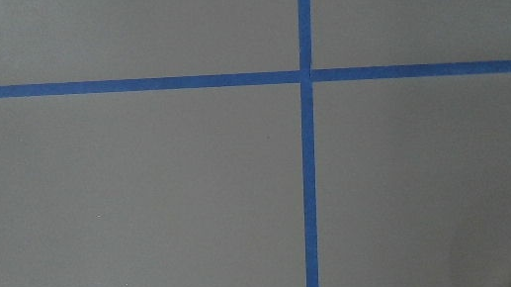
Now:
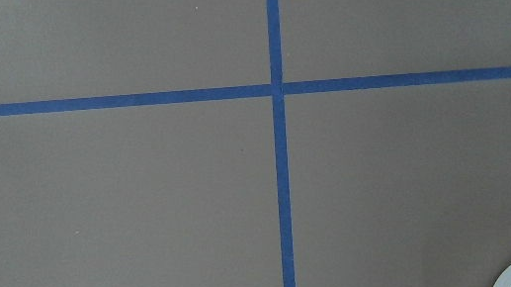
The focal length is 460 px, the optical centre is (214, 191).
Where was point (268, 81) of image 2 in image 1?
[297, 68]
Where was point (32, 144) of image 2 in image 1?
[55, 126]
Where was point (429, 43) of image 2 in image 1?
[464, 32]
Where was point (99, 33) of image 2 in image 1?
[125, 14]
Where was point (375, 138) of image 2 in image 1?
[404, 128]
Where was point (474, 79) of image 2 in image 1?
[509, 71]
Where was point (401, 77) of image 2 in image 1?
[434, 67]
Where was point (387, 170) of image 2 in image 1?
[417, 162]
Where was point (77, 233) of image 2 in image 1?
[98, 217]
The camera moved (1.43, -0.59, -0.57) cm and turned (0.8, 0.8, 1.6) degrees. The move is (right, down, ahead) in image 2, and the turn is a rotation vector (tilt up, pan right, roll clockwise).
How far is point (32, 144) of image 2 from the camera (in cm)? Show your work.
Match in image 1: (55, 126)
Lens distortion: small
Corrected for the turn = (55, 126) rotated by (-0.8, -0.8, -1.6) degrees = (46, 137)
Shift in x = 46 − 32 = 14 px
Pixels from centre = 46 − 214 = -168 px
Depth = (focal length × move right − pixels from centre × move ahead) ÷ shift = (460 × 1.43 − (-168) × (-0.57)) ÷ 14 = (657.8 − 95.76) ÷ 14 = 562.04 ÷ 14 = 40.1 cm
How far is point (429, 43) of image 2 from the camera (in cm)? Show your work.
Match in image 1: (464, 32)
Lens distortion: small
Corrected for the turn = (464, 32) rotated by (-0.8, -0.8, -1.6) degrees = (450, 34)
Shift in x = 450 − 429 = 21 px
Pixels from centre = 450 − 214 = 236 px
Depth = (focal length × move right − pixels from centre × move ahead) ÷ shift = (460 × 1.43 − 236 × (-0.57)) ÷ 21 = (657.8 − (-134.52)) ÷ 21 = 792.32 ÷ 21 = 37.7 cm
